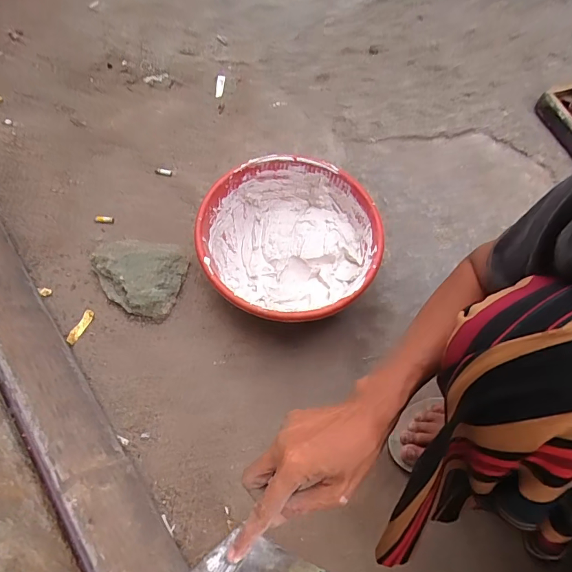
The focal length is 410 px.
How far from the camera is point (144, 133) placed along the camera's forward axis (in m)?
0.752

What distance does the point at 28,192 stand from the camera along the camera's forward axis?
0.685 m

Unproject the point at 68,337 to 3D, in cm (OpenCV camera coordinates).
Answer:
(-30.8, 7.4, 57.5)

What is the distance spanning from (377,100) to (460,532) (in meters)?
0.756

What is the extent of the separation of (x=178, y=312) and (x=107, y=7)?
0.753 meters

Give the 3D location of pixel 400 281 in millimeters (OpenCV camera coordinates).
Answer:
(185, -7, 655)

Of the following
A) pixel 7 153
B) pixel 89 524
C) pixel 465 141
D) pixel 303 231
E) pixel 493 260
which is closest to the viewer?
pixel 493 260

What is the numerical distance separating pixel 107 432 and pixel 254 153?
0.505 meters

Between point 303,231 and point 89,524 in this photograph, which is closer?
point 89,524

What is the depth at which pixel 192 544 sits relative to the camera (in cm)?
48.2

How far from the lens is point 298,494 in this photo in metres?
0.320

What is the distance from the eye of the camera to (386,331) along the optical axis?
24.20 inches

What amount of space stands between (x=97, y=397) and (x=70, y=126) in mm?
514

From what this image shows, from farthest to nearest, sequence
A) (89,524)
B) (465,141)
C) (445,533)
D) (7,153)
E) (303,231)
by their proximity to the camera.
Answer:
(465,141), (7,153), (303,231), (445,533), (89,524)

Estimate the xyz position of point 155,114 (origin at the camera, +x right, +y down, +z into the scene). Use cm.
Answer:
(-24.9, -32.8, 77.5)

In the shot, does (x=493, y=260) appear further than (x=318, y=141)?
No

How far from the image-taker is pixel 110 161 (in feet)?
2.405

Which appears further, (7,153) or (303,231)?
(7,153)

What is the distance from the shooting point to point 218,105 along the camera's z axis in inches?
31.33

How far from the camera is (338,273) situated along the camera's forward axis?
0.625m

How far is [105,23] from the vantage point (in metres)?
0.910

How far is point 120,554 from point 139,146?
633mm

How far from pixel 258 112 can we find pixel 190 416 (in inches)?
22.74
